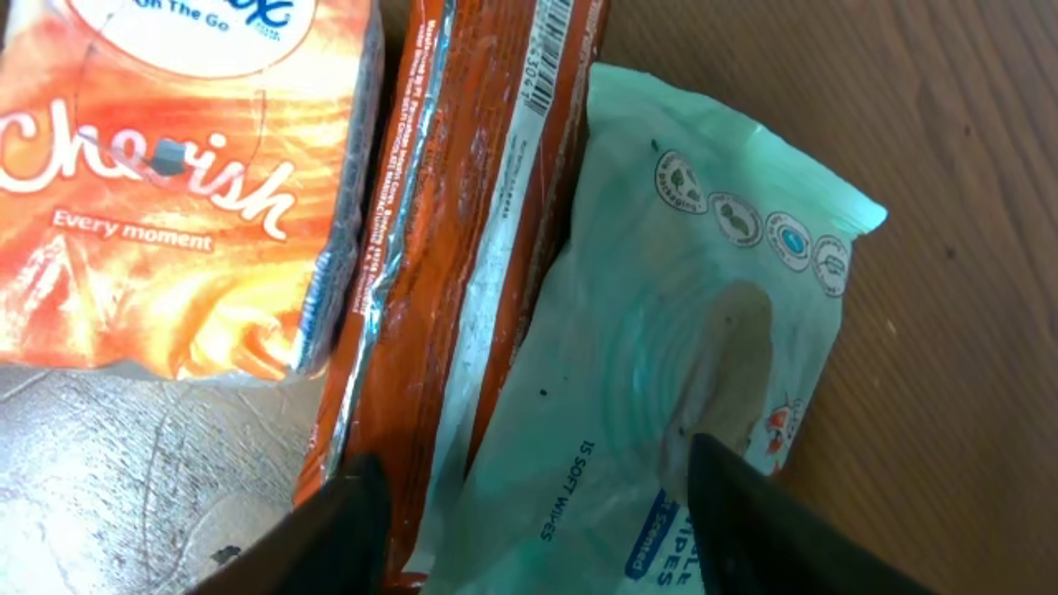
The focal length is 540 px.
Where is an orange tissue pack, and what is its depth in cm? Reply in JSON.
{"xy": [166, 182], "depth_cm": 8.4}
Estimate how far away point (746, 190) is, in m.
0.116
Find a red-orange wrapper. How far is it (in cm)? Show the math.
Pixel: (480, 182)
Opposite edges: (360, 264), (534, 305)
Size in pixels = √((534 − 360)² + (305 − 264)²) = 179 px
Physical size ≈ 3.3 cm
Distance from the camera = focal length × physical size ÷ size in pixels = 540 × 3.3 ÷ 179 = 10.0 cm
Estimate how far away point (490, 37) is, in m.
0.101
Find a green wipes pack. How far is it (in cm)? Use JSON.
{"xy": [663, 346], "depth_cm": 10.2}
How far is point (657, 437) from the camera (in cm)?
10.0
